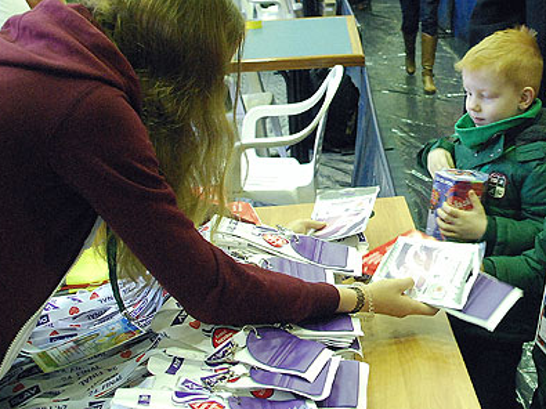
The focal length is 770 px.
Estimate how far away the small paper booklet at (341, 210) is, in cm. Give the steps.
Edge pixels: (311, 213), (372, 213)
True span ≈ 14.6 cm
Span in pixels = 372 - 311 = 61 px
Distance = focal length * true span / span in pixels = 770 * 14.6 / 61 = 184.3 cm
